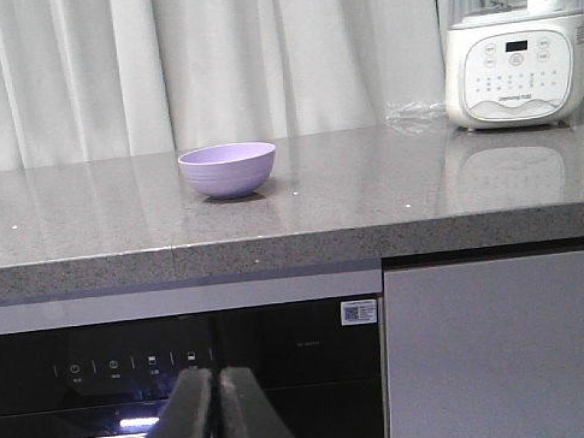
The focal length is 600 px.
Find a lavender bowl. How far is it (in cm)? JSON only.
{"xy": [226, 171], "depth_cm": 76.2}
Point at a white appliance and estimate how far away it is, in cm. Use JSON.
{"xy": [515, 45], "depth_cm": 91.7}
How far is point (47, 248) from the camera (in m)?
0.71
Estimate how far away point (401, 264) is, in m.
0.67
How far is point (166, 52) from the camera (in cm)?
121.6
